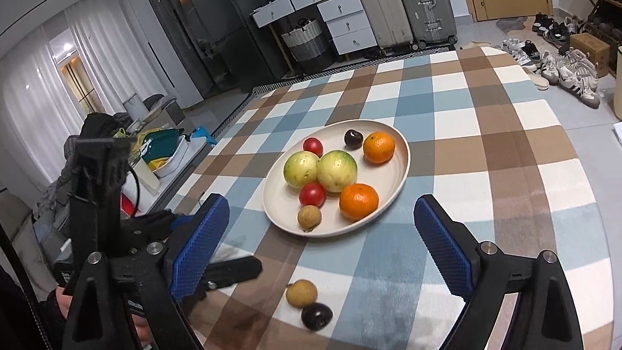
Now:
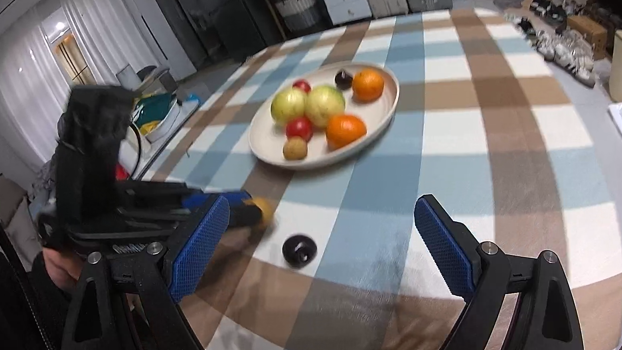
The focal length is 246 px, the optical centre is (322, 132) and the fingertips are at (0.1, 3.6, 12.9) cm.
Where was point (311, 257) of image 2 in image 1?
[328, 322]
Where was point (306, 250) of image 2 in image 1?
[323, 318]
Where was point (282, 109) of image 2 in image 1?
[295, 174]
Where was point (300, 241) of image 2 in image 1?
[318, 310]
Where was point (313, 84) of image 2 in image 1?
[324, 141]
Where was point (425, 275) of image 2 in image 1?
[431, 335]
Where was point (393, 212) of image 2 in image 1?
[403, 279]
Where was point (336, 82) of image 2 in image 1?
[346, 140]
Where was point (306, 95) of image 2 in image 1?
[319, 160]
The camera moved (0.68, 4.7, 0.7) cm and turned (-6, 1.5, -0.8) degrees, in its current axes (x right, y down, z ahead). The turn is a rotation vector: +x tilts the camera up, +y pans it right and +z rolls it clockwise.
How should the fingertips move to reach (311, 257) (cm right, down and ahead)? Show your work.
In image 1: (328, 322)
Lens distortion: too large to triangulate
Depth by eye ≈ 16.9 cm
Right of the camera ≈ -0.8 cm
Down from the camera ≈ 9.5 cm
From the fingertips = (right, down, depth) - fingertips = (-0.8, 9.5, 16.9) - (0.1, 3.6, 12.9) = (-0.9, 5.9, 4.0) cm
If I closed now, would that point be between the fingertips? no
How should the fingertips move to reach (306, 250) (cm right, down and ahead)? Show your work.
In image 1: (323, 318)
Lens distortion: too large to triangulate
Depth by eye ≈ 16.8 cm
Right of the camera ≈ -1.2 cm
Down from the camera ≈ 8.8 cm
From the fingertips = (right, down, depth) - fingertips = (-1.2, 8.8, 16.8) - (0.1, 3.6, 12.9) = (-1.3, 5.2, 3.9) cm
If I closed now, would that point be between the fingertips? no
